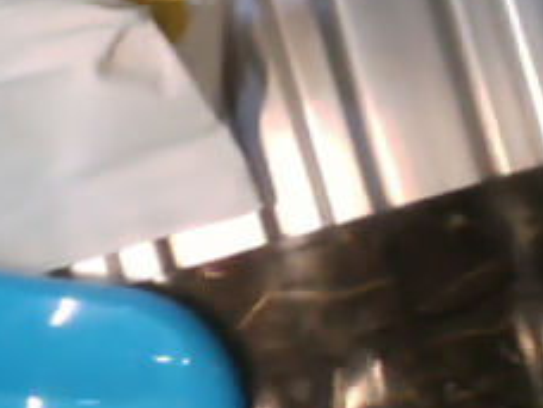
The camera sees the point at x=70, y=201 at a depth of 377 mm.
The camera sees the point at x=522, y=304 at a depth of 375 mm.
The camera sees the point at x=434, y=170 at a depth of 377 mm.
The camera sees the point at x=451, y=204 at a depth of 377 mm.
The camera sees the point at x=155, y=84 at a depth of 331 mm.
The camera sees the point at x=60, y=118 at a depth of 343 mm.
The point at x=144, y=268 appears at a camera distance of 386 mm.
A string stretched from the point at x=155, y=84 to the point at x=144, y=268 would measure 82 mm.
